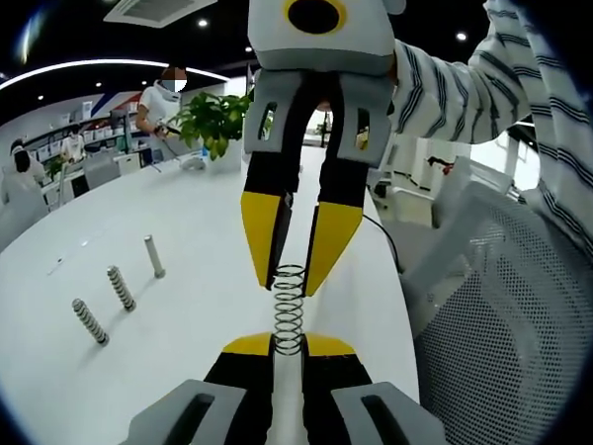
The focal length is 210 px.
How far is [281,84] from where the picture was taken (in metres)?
0.104

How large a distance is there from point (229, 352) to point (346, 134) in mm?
115

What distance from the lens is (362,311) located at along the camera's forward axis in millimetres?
206

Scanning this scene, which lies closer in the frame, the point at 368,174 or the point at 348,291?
the point at 368,174

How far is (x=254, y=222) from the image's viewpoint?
0.326 feet

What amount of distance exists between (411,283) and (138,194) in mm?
746

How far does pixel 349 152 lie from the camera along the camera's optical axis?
96mm

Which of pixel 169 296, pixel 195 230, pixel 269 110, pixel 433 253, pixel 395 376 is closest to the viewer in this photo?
pixel 269 110

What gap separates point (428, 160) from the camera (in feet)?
10.797

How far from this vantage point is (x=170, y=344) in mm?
145

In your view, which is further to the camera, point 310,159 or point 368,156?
point 310,159

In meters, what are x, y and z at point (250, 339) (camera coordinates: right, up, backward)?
(-0.022, -0.057, -0.089)

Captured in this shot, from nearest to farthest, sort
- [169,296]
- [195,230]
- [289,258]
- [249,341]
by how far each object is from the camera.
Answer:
[249,341] → [169,296] → [289,258] → [195,230]

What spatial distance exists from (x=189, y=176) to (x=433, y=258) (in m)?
0.791

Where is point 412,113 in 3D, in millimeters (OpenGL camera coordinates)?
(124, 119, -177)

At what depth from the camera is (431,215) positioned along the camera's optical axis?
3.663 ft

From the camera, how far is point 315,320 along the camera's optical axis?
7.60 inches

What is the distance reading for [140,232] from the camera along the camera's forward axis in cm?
32.3

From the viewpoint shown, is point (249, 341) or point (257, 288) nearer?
point (249, 341)

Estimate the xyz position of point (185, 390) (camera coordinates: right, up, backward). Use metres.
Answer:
(-0.035, -0.052, -0.043)

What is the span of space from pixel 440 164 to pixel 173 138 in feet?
12.259

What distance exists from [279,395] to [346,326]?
0.316 ft

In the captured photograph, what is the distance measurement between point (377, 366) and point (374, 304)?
0.267ft
